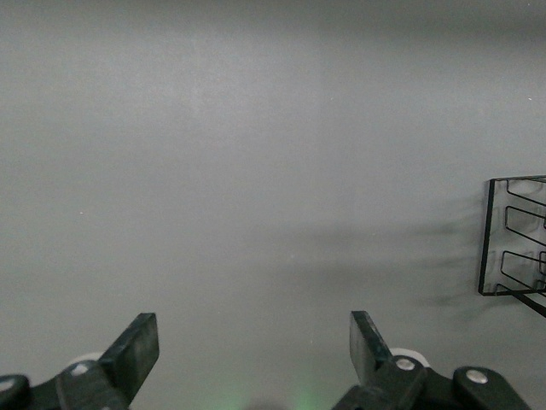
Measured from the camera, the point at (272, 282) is 63.5 cm away.
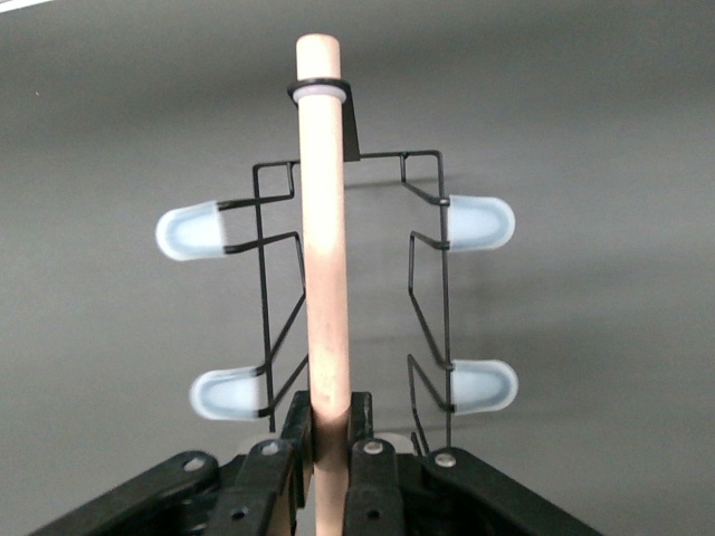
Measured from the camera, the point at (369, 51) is 38.1 cm away.
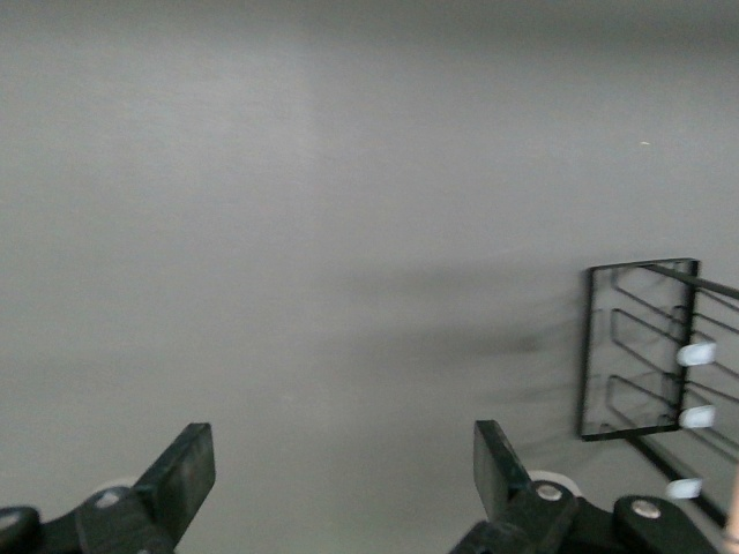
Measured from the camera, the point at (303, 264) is 49.8 cm away.
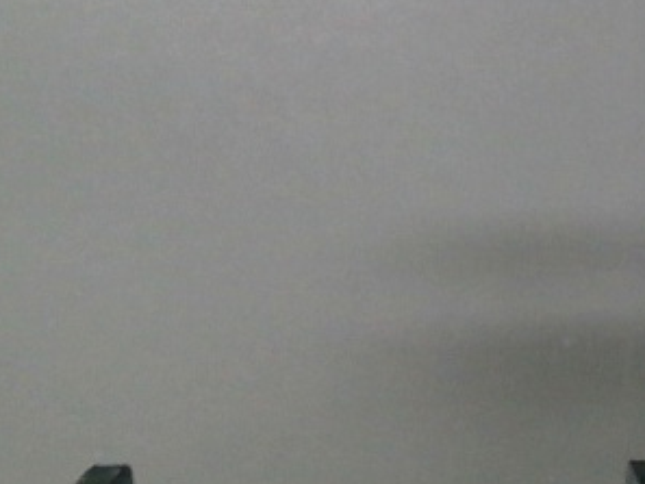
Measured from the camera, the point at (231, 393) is 61.0 cm away.
